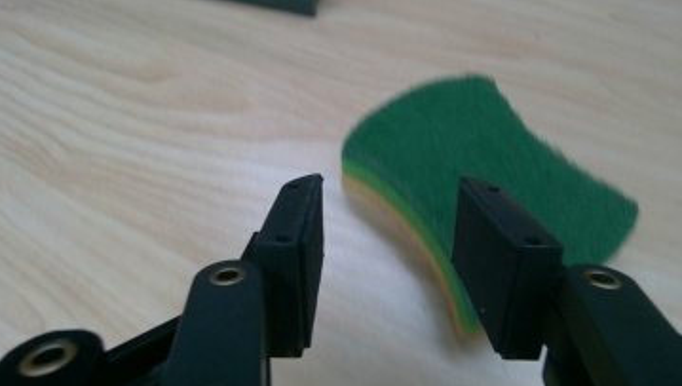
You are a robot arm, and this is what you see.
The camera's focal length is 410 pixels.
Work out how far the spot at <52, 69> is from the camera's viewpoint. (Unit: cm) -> 23.7
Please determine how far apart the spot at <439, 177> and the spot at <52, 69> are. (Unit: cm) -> 22.6
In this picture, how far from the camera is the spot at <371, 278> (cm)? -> 16.3
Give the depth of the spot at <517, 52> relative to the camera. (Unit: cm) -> 23.1
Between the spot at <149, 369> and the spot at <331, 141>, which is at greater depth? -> spot at <331, 141>
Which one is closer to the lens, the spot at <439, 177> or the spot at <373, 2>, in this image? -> spot at <439, 177>
